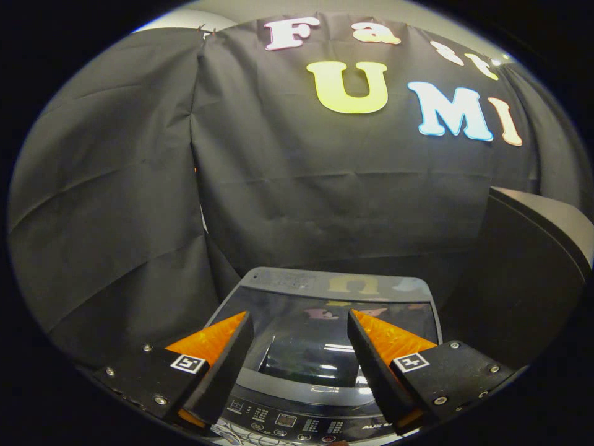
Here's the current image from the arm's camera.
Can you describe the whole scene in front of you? My two gripper fingers, with orange parts and black-and-white markers, reach towards a dark appliance with a glossy top and a control panel along its front. Behind it hangs black cloth with colourful letters on it, and a dark, boxy object stands to the right. The wide-angle lens makes the view look rounded.
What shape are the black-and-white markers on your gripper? They are square.
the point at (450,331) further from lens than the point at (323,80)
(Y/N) Y
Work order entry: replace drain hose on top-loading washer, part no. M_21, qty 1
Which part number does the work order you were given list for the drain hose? M_21
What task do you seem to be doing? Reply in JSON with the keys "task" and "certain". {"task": "reaching towards a glossy-topped appliance, possibly to open or operate it", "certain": false}
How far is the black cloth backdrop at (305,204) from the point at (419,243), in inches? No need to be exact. roughly 20 inches
